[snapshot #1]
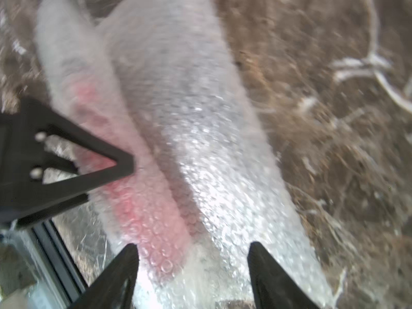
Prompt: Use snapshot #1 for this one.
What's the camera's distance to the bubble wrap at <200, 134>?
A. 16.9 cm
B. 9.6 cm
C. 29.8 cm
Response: A.

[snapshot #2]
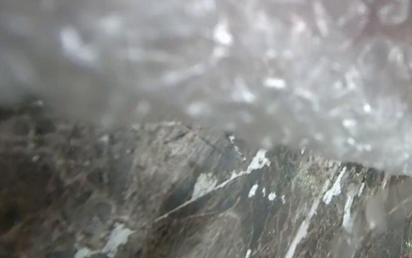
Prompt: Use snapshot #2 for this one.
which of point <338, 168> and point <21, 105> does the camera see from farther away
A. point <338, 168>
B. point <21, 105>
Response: A.

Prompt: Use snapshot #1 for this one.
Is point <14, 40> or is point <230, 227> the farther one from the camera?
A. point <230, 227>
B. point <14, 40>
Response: B.

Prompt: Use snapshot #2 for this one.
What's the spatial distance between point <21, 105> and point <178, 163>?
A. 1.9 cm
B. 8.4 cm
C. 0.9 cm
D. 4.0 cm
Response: D.

